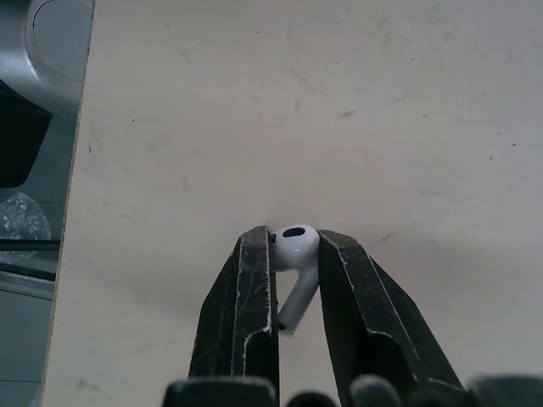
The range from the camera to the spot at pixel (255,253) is 8.2 centimeters.
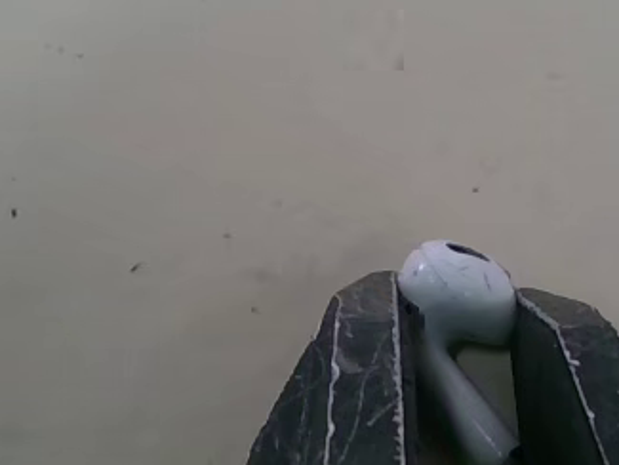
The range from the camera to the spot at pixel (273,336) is 10.7 centimeters.
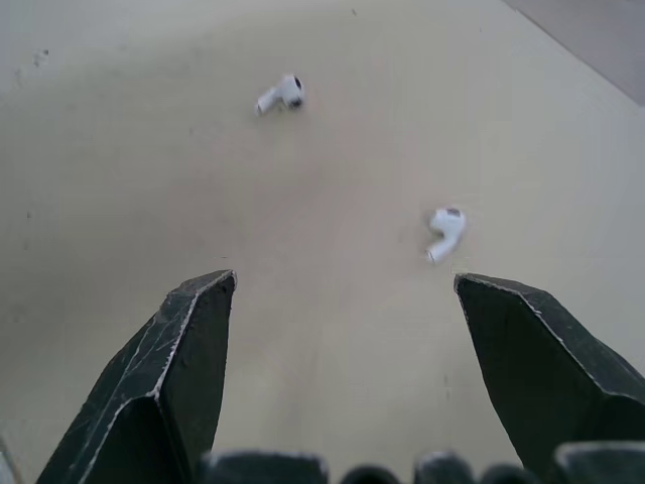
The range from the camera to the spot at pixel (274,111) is 21.4 centimeters.
